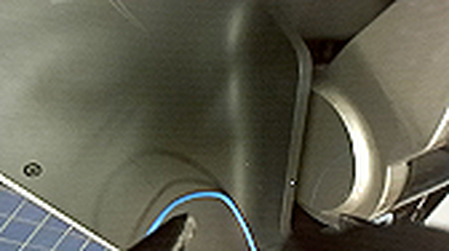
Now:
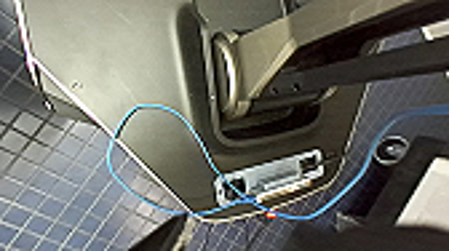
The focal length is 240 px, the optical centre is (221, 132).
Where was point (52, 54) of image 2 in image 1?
out of view
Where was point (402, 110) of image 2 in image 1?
hidden
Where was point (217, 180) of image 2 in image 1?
out of view
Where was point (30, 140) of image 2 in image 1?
out of view
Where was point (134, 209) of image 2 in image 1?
hidden
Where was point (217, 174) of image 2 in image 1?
out of view
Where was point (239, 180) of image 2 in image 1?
out of view
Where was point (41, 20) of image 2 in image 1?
out of view
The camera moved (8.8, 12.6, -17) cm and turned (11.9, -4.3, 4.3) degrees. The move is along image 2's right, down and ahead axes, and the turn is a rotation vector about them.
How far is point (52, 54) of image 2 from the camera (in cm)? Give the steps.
Match in image 1: out of view, so can't triangulate
Depth by eye ≈ 30.8 cm
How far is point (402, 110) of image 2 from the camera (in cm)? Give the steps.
Match in image 1: hidden, so can't triangulate
Depth by eye ≈ 103.6 cm
